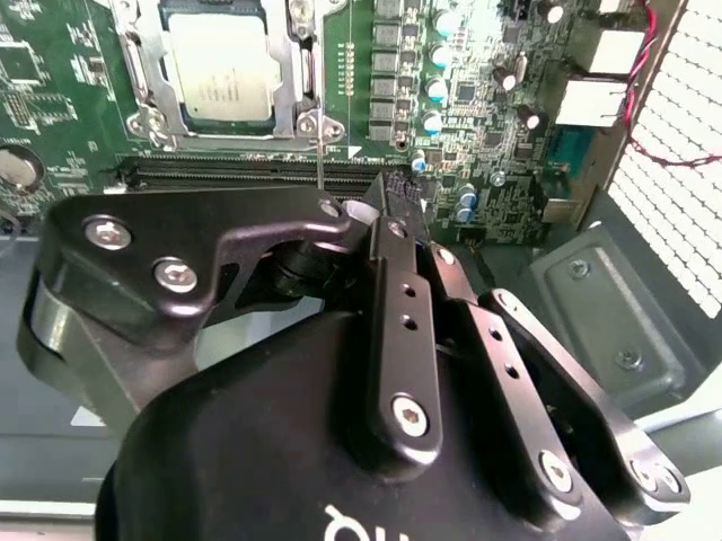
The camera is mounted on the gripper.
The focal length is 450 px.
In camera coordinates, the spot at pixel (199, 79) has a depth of 18.9 centimetres.
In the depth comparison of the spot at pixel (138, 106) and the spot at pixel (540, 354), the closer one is the spot at pixel (540, 354).
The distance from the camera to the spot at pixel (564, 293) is 17.6 centimetres.
